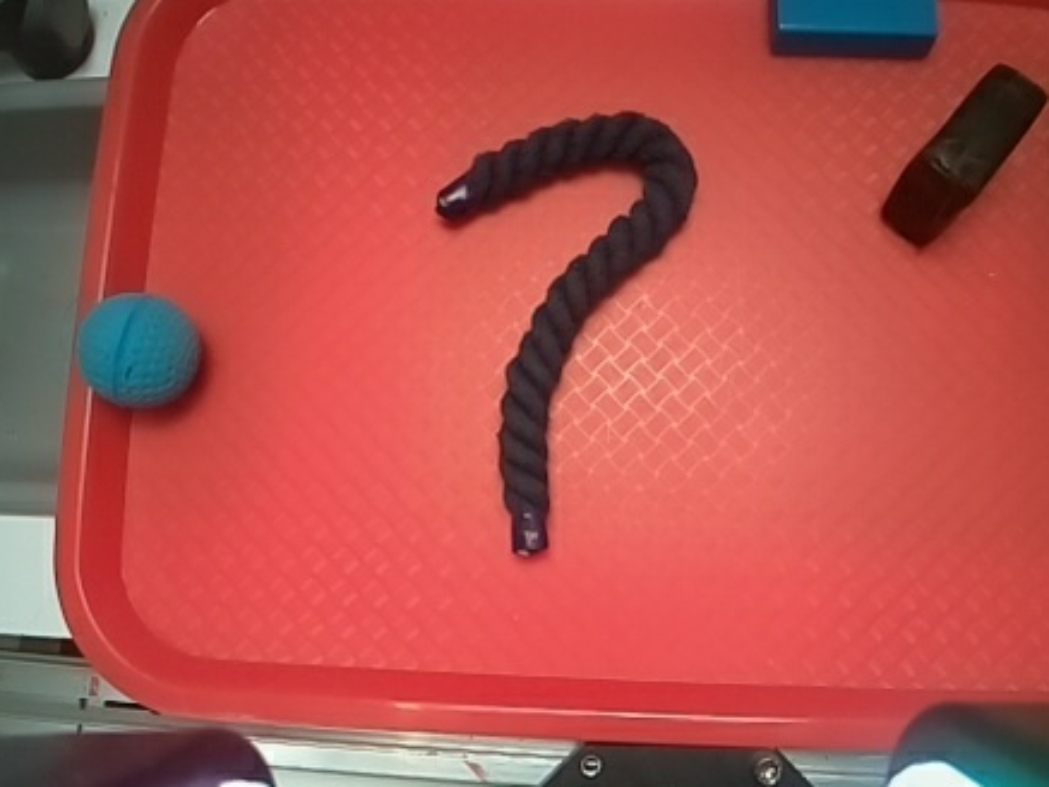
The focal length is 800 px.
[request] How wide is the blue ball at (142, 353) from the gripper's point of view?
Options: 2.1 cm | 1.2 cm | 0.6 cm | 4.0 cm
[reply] 4.0 cm
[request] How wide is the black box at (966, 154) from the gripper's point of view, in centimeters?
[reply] 2.3 cm
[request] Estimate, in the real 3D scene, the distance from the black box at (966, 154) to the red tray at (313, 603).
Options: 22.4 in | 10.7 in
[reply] 10.7 in
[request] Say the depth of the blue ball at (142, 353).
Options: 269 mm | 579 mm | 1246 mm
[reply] 269 mm
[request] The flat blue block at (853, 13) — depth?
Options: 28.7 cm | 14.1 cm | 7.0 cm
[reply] 28.7 cm
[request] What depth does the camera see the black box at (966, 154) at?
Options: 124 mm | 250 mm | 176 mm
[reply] 250 mm
